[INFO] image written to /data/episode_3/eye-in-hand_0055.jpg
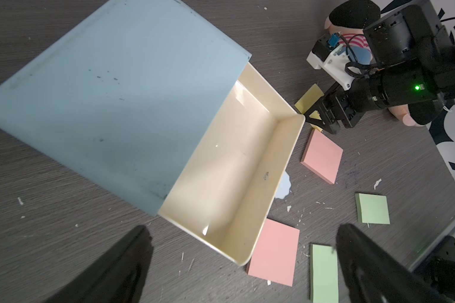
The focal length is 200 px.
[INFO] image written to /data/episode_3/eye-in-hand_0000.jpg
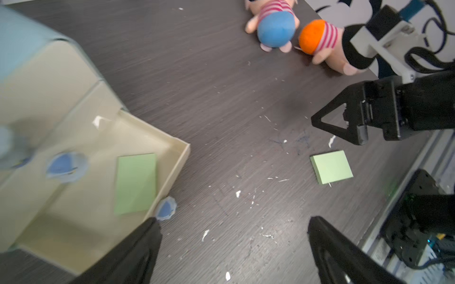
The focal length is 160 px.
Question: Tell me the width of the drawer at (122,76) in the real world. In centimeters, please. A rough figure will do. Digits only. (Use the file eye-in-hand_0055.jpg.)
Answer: 17

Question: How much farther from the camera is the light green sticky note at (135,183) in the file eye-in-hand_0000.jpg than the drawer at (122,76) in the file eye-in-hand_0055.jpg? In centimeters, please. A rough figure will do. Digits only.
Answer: 8

